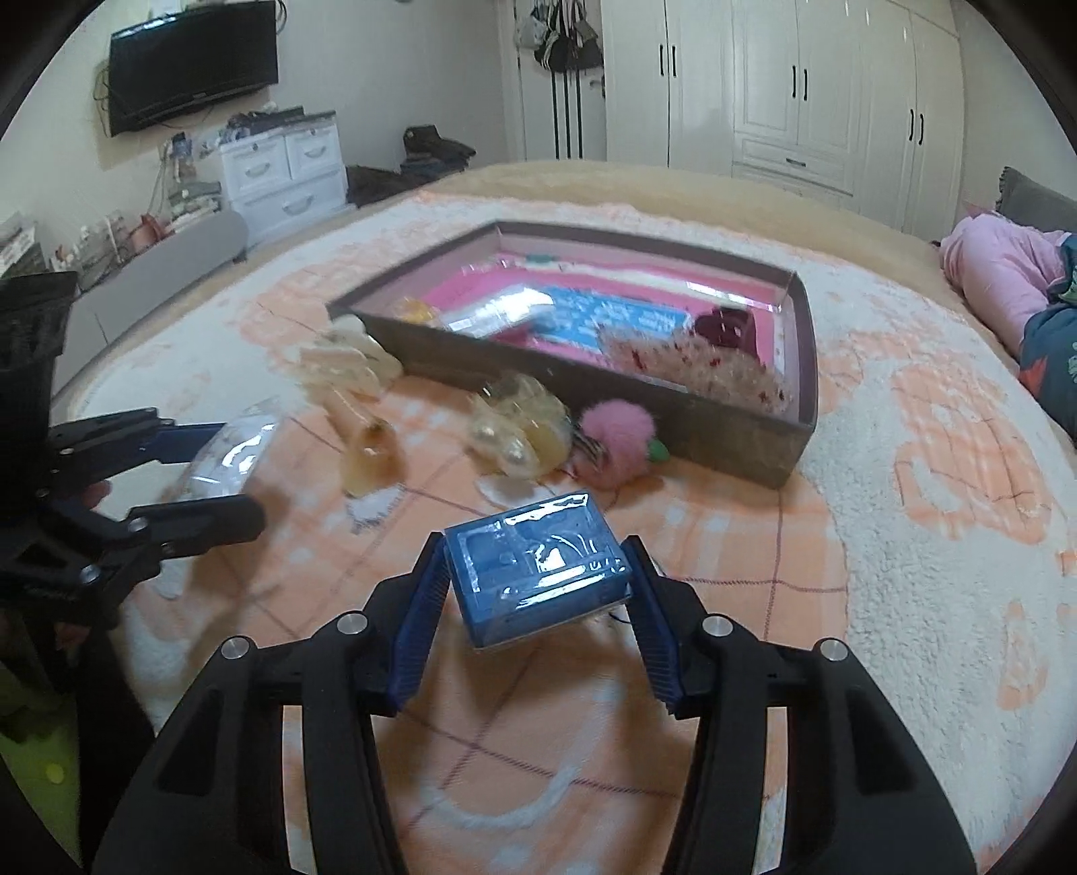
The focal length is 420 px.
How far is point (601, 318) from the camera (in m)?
0.279
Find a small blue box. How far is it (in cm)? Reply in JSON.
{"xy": [547, 563], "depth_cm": 9.6}
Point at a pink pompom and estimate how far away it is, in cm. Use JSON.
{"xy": [622, 427], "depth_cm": 16.1}
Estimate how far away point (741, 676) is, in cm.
5.9
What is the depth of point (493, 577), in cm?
9.4
